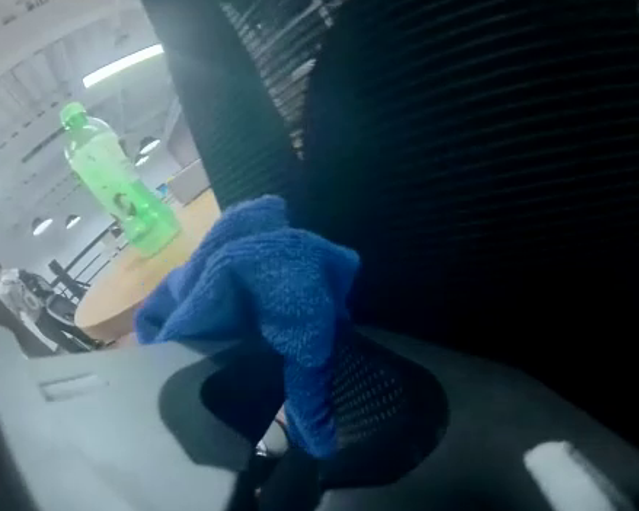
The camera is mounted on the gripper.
Q1. Is the spot at column 152, row 156 at a shallower depth than the spot at column 136, row 40?
1. No
2. Yes
A1. 1. No

Q2. What distance separates the spot at column 181, row 139 from the camera?
1. 5.05 m
2. 2.65 m
A2. 1. 5.05 m

Q3. Estimate the camera's range to the spot at column 111, row 242.
1. 13.56 m
2. 2.33 m
3. 7.54 m
4. 4.19 m
A3. 2. 2.33 m

Q4. Give me the range from the camera to the spot at column 136, row 88.
1. 3.88 m
2. 6.34 m
3. 2.38 m
4. 10.34 m
A4. 3. 2.38 m

Q5. depth of the spot at column 139, row 80
1. 0.51 m
2. 2.26 m
3. 1.07 m
A5. 2. 2.26 m

Q6. Now find how far the spot at column 152, row 156 is from the spot at column 181, row 139.
1. 1.24 m
2. 1.84 m
3. 0.84 m
A6. 1. 1.24 m

